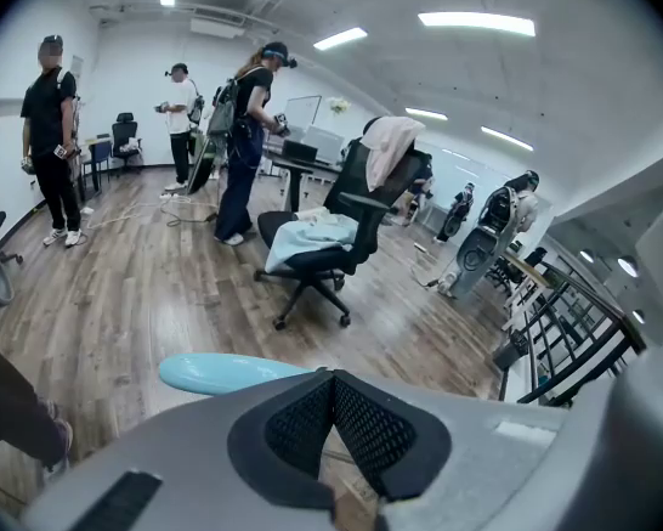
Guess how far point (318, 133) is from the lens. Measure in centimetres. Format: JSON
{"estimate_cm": 123.7}
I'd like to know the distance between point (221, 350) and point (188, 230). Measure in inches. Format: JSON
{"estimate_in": 49.2}
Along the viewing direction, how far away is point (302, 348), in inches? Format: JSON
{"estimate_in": 34.7}
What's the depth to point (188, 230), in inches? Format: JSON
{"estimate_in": 55.3}
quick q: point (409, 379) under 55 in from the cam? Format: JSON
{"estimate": true}
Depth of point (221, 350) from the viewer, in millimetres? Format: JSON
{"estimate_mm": 724}
